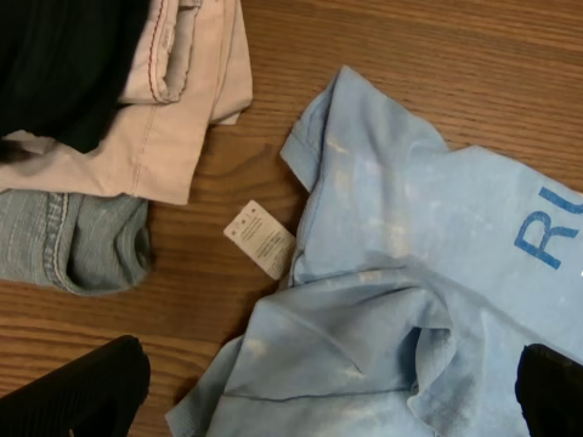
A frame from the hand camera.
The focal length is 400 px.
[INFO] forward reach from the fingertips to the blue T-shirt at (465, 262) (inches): 5.3
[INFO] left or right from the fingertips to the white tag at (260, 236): left
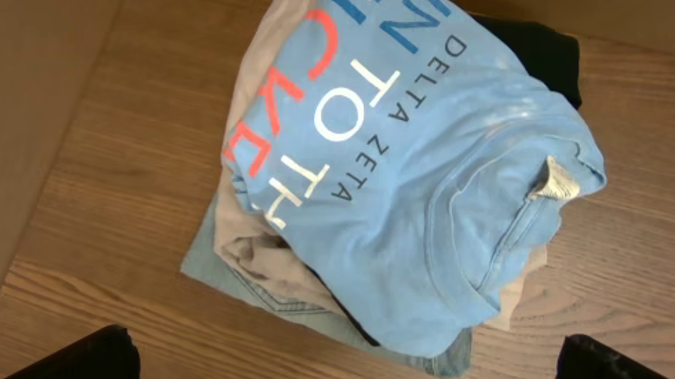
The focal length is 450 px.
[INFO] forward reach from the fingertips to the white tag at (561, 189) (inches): 7.4
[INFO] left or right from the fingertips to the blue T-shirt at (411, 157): right
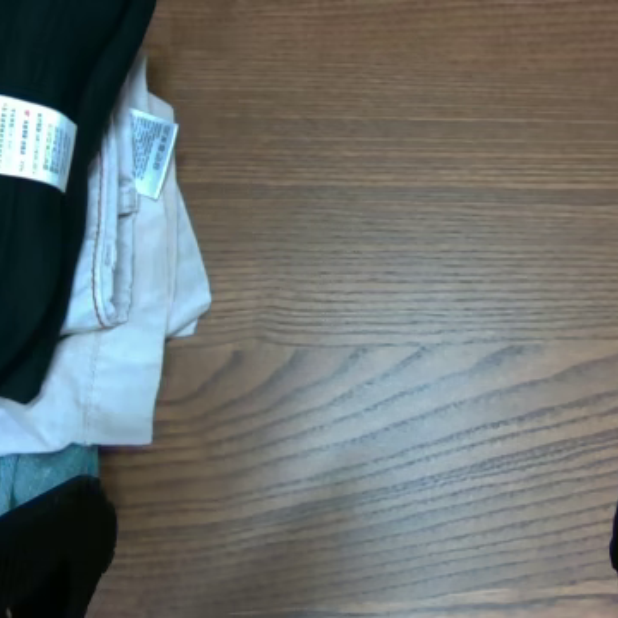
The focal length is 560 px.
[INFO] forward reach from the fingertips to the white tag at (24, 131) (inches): 4.8
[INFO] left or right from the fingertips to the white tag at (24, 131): left
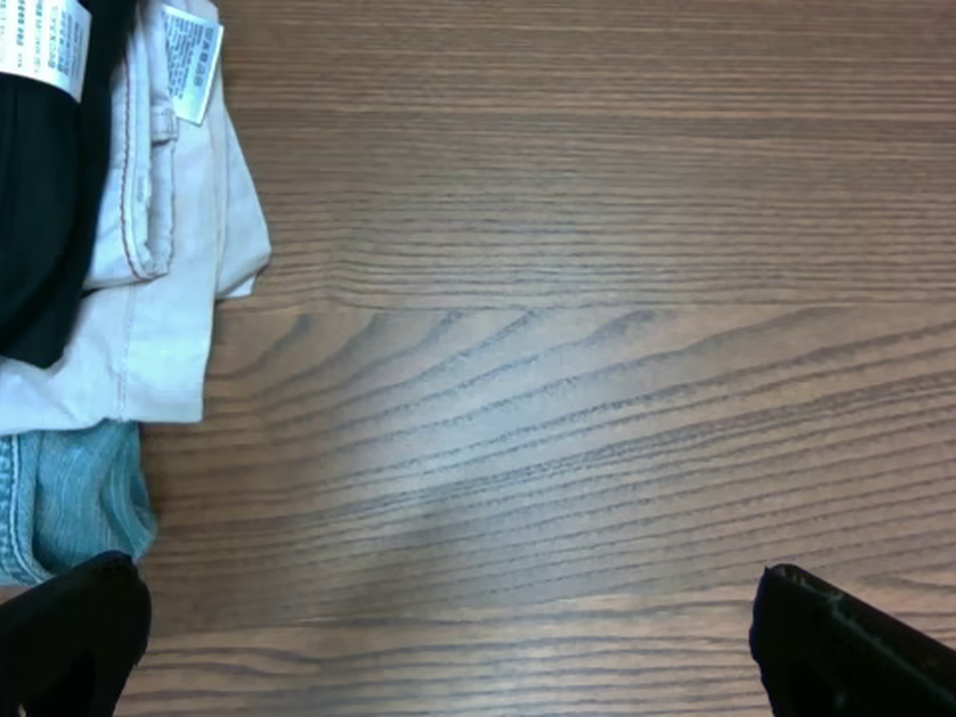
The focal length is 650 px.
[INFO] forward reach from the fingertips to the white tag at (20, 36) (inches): 4.5
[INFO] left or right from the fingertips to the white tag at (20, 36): left
